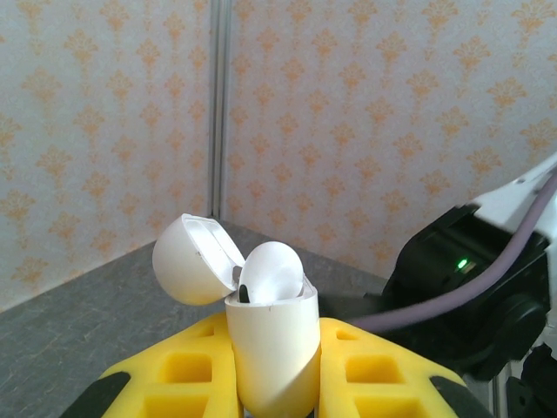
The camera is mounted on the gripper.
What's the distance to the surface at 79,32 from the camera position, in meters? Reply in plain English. From where the picture was taken, the surface at 79,32 is about 0.570 m away.
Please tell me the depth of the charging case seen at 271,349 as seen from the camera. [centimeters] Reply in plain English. Measured from the camera, the charging case seen at 271,349 is 6.9 cm away.
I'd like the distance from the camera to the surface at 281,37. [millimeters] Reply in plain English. The estimated depth of the surface at 281,37 from the camera is 767 mm.
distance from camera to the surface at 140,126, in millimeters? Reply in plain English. The surface at 140,126 appears at a camera distance of 726 mm.
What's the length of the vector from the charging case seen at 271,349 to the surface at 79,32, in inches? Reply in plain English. From the charging case seen at 271,349 to the surface at 79,32 it is 26.8 in.
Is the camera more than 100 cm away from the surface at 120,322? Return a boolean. False
